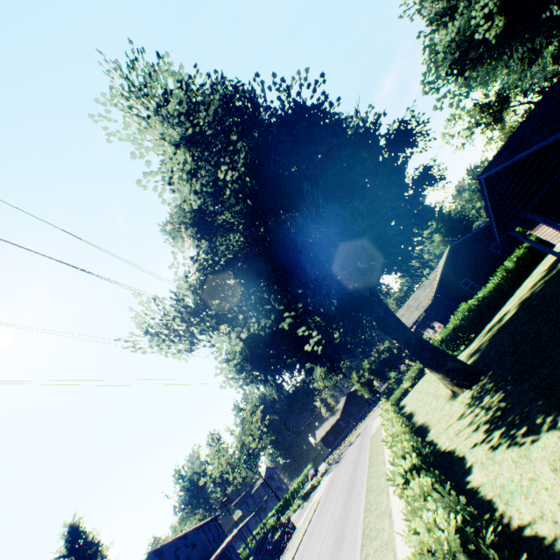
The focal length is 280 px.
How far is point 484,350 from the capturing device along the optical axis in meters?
18.3

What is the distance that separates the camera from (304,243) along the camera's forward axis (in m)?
9.80

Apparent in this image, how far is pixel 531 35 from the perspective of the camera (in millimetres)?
17484

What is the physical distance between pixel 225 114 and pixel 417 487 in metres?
14.2

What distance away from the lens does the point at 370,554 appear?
409 inches

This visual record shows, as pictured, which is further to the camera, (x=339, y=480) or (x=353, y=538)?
(x=339, y=480)

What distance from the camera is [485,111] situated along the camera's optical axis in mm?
44562

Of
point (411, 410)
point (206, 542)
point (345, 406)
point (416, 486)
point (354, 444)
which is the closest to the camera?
point (416, 486)

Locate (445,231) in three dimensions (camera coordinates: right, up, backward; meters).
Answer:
(24.76, 7.25, -41.81)

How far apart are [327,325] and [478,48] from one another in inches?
908

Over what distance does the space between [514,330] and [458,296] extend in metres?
14.2

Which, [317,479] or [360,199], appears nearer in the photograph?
[360,199]

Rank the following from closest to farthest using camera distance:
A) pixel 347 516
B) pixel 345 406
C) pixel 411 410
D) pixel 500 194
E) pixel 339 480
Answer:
pixel 500 194 < pixel 347 516 < pixel 411 410 < pixel 339 480 < pixel 345 406

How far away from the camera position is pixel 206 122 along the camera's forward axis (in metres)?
11.4

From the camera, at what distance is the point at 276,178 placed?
12.3 meters

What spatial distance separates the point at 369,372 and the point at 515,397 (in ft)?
132

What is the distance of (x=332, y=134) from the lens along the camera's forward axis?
19.2 m

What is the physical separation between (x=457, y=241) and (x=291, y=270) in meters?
26.6

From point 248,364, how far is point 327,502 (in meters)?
19.7

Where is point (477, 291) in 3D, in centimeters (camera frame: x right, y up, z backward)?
(2013, -120, -2856)

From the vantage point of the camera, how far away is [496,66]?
22.2m

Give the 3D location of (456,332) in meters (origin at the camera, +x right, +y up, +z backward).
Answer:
(15.90, -4.77, -25.25)

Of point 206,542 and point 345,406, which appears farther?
point 345,406
